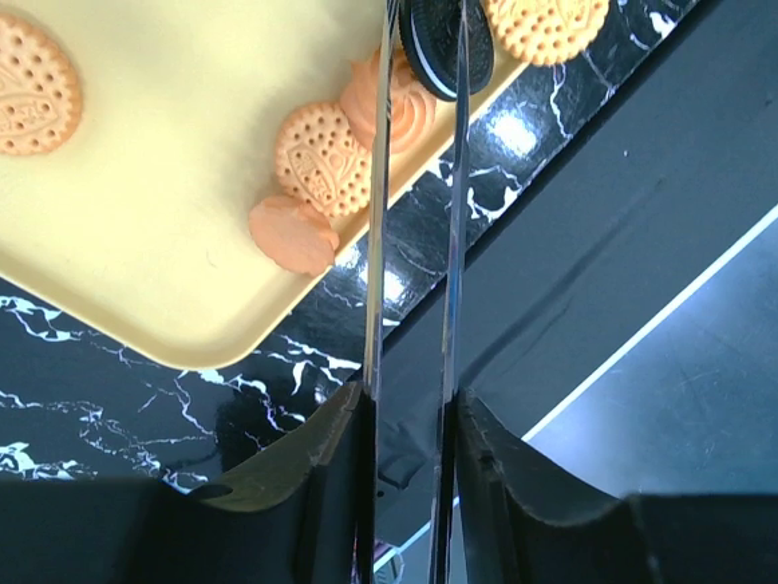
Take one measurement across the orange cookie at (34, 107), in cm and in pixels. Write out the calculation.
Actual span ≈ 4.3 cm
Edge pixels: (34, 27), (34, 153)
Span in pixels = 153 - 27 = 126 px
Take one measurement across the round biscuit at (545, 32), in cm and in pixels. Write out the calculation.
Actual span ≈ 4.1 cm
Edge pixels: (494, 32), (597, 32)
Span in pixels = 597 - 494 = 103 px
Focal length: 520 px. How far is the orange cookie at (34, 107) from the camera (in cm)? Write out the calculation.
Distance = focal length * actual span / span in pixels = 520 * 4.3 / 126 = 17.7 cm
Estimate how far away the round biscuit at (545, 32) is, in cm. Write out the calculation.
Distance = focal length * actual span / span in pixels = 520 * 4.1 / 103 = 20.7 cm
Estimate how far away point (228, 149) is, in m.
0.222
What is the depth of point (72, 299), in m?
0.236
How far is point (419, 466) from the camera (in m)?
0.345
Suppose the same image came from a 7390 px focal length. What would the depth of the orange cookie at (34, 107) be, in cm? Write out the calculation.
Distance = focal length * actual span / span in pixels = 7390 * 4.3 / 126 = 252.2 cm
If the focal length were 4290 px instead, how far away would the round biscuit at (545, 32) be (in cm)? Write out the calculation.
Distance = focal length * actual span / span in pixels = 4290 * 4.1 / 103 = 170.8 cm
